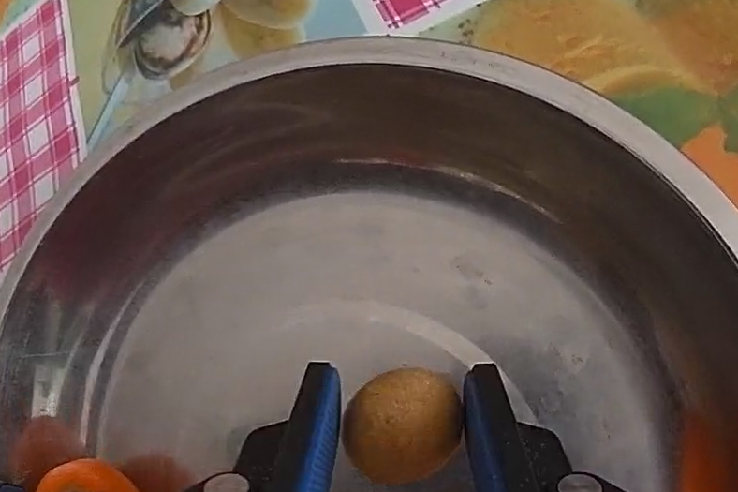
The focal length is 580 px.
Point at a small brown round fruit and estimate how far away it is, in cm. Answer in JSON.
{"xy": [403, 424], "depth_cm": 11.1}
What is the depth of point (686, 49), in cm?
15.1
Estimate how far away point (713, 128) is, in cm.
14.3
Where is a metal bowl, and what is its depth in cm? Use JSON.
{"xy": [366, 207], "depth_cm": 16.0}
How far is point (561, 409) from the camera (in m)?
0.135
